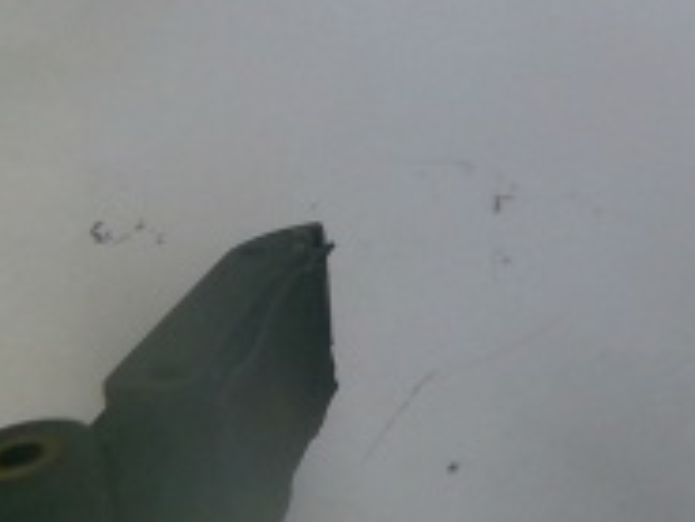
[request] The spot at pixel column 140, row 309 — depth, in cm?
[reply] I'd say 24.9 cm.
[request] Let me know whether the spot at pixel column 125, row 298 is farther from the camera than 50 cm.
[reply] no
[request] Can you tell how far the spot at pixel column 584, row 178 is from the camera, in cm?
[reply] I'd say 23.3 cm.
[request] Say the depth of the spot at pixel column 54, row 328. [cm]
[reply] I'd estimate 25.6 cm.
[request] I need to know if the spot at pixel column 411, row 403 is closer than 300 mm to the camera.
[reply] yes
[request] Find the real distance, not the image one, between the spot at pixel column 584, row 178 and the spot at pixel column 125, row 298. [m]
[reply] approx 0.138 m
